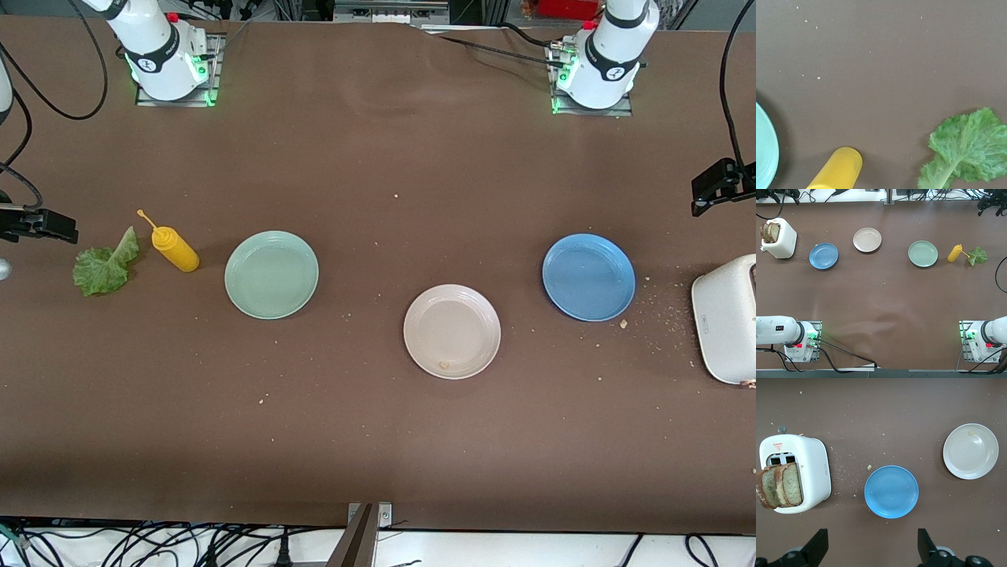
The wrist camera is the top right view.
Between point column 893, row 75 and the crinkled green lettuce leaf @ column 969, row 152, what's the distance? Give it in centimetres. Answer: approx 15.3 centimeters
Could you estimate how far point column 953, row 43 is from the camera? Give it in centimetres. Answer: 43.3 centimeters from the camera.
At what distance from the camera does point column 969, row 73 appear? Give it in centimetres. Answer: Maybe 43.7 centimeters.
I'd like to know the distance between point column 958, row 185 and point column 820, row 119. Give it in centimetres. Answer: Best guess: 23.0 centimeters.
